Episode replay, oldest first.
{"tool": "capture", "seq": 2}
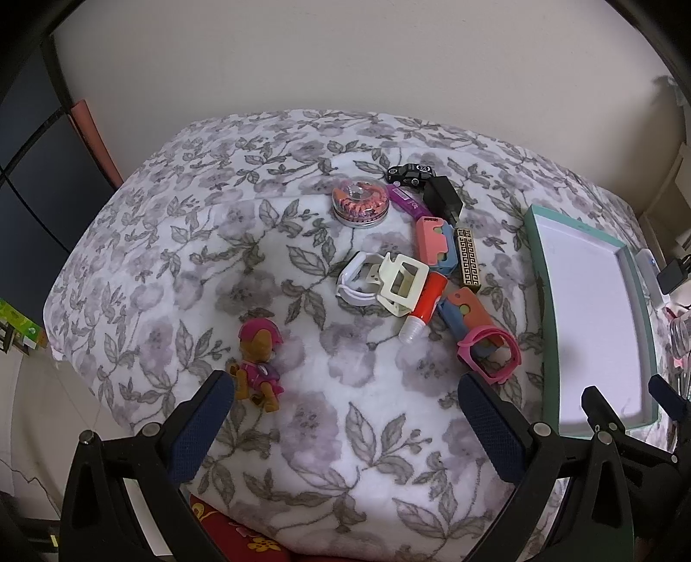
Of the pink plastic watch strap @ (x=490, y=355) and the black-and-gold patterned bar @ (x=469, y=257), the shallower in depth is the pink plastic watch strap.
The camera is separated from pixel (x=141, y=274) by 310 mm.
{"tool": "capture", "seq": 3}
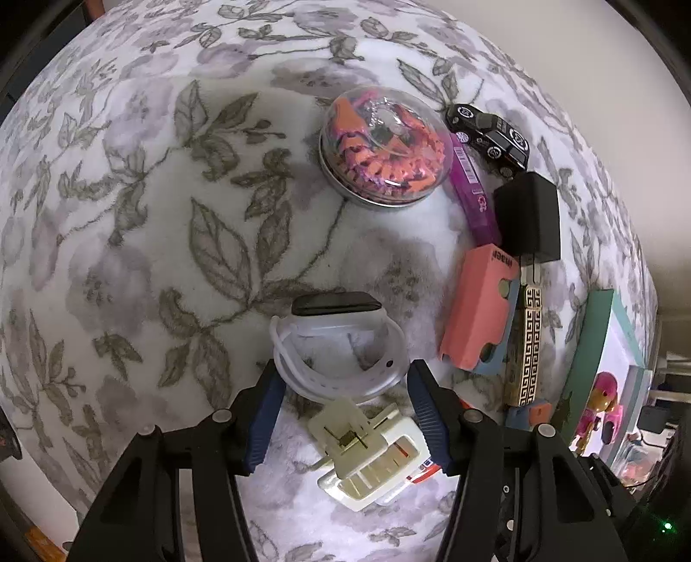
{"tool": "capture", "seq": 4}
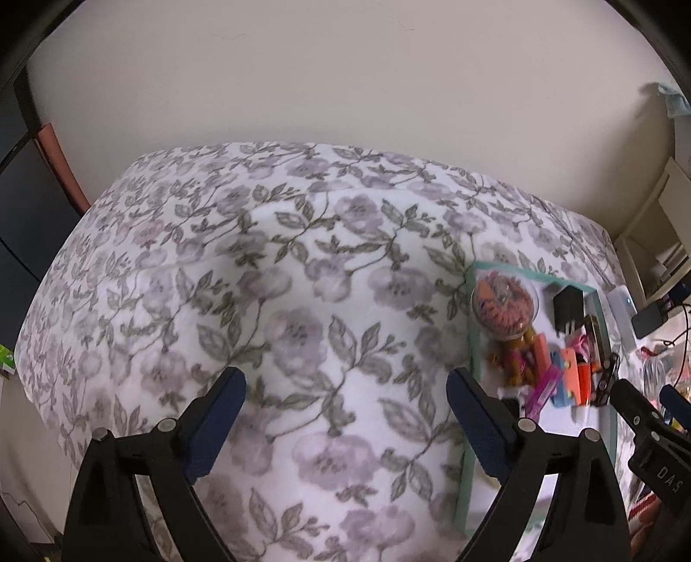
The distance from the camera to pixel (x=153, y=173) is 470 mm.
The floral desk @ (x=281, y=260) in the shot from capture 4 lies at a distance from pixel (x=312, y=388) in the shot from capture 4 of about 161 mm.
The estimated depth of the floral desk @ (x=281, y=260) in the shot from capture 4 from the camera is 321 mm.
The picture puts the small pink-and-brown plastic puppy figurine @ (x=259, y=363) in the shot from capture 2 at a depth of 217 mm.
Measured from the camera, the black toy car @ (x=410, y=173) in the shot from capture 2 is 328 mm away.
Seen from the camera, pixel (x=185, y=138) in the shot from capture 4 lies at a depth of 514 mm.
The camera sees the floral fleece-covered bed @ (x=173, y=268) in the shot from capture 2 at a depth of 308 mm.
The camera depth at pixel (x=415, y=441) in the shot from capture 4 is 217 mm.
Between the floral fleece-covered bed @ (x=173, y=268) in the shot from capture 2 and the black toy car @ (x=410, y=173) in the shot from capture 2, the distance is 351 mm.
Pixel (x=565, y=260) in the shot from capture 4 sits 322 mm from the camera.
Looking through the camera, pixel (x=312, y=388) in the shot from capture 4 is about 245 mm away.
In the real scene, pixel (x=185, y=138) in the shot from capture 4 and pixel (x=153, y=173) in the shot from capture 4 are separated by 134 mm, point to point.
